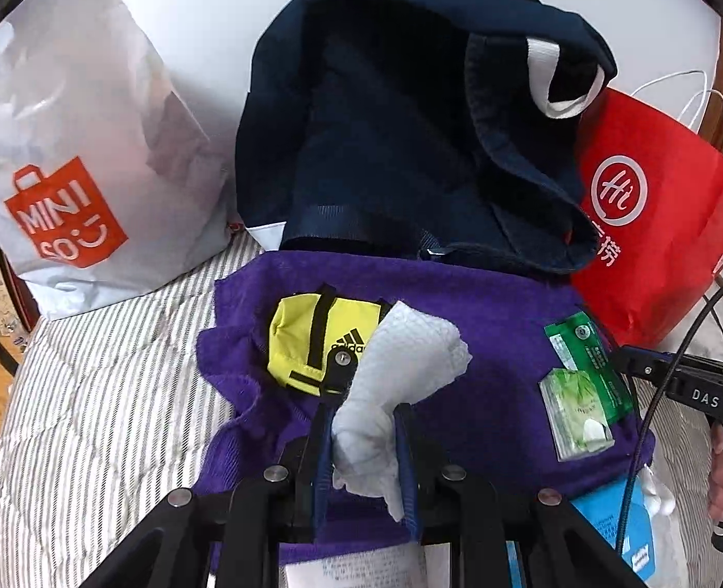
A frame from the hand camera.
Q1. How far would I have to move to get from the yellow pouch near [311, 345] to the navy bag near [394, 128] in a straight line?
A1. roughly 21.8 cm

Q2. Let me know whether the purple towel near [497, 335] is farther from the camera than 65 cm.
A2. Nope.

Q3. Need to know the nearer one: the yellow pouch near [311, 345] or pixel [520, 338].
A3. The yellow pouch near [311, 345] is in front.

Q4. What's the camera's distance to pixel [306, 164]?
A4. It's roughly 28.3 cm from the lens.

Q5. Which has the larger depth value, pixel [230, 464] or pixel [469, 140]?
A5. Pixel [469, 140] is the more distant one.

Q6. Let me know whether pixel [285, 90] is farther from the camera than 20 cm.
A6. Yep.

